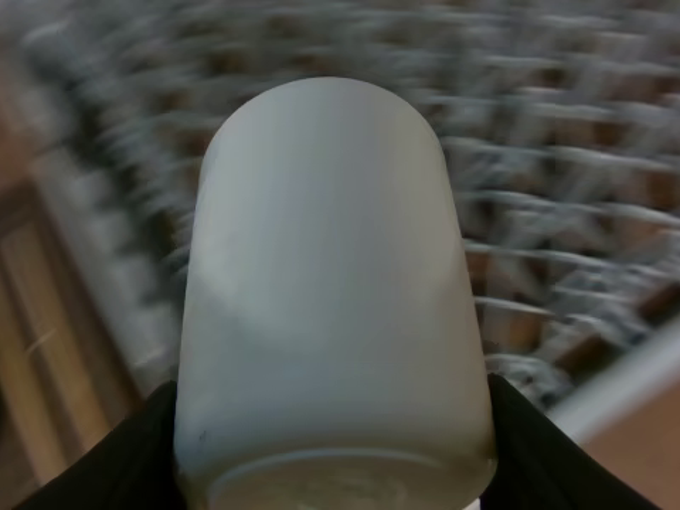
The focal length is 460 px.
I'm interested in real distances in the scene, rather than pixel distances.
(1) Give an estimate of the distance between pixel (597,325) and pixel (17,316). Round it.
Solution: Around 0.44 m
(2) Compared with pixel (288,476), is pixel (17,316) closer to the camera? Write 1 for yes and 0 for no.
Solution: 0
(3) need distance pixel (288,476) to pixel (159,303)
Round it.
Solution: Around 0.23 m
